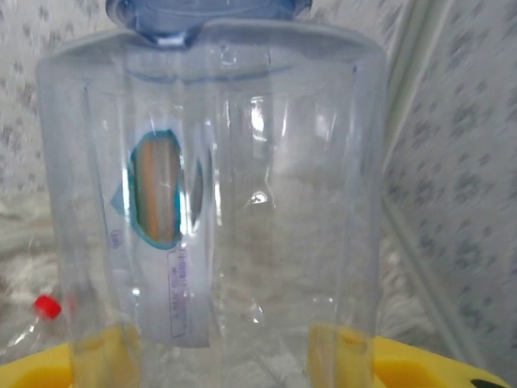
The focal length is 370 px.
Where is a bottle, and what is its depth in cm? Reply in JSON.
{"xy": [18, 336], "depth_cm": 45.3}
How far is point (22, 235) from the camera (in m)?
0.562
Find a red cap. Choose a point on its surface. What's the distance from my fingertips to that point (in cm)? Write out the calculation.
Where the fingertips would meet: pixel (223, 342), depth ≈ 9.3 cm
Red cap: pixel (47, 306), depth ≈ 43.3 cm
Forward = object depth - fingertip depth = 43.3 - 9.3 = 34.0 cm
Right of the fingertips ≈ -20.5 cm
Down from the fingertips ≈ 8.7 cm
Distance = sqrt(forward^2 + right^2 + down^2) = sqrt(34.0^2 + (-20.5)^2 + 8.7^2) = 40.6 cm
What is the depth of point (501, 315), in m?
0.432
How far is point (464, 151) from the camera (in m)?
0.462
